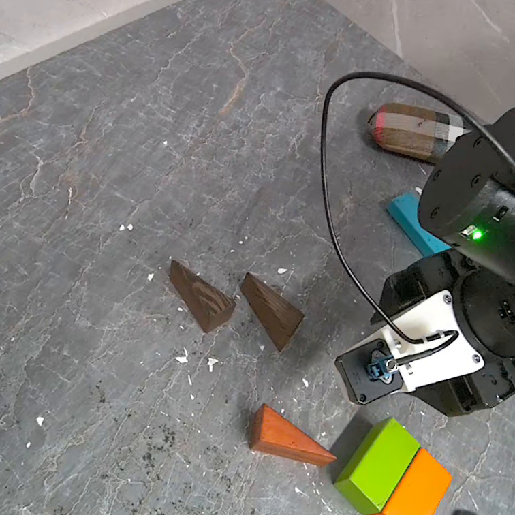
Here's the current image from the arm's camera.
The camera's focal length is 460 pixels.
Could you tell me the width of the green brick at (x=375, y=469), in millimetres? 36 mm
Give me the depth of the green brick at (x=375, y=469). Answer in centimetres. 32.9 cm
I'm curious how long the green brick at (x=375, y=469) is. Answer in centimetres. 6.6 cm
